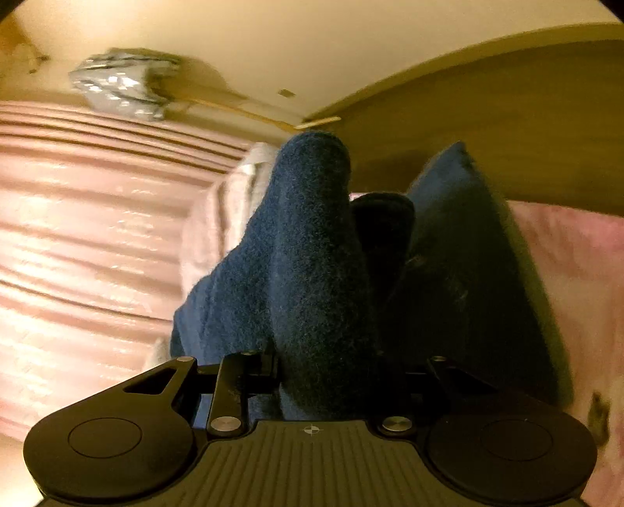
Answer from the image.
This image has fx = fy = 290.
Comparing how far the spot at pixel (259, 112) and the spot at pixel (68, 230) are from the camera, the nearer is the spot at pixel (68, 230).
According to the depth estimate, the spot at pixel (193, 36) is 3.1 ft from the camera.
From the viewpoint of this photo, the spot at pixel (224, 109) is 5.0 ft away.
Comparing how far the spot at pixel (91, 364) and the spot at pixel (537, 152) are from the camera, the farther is the spot at pixel (91, 364).
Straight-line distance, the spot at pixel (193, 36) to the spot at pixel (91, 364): 6.6 ft.
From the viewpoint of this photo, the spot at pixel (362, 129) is 4.3 ft away.
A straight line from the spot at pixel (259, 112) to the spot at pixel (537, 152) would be 5.2 ft long.
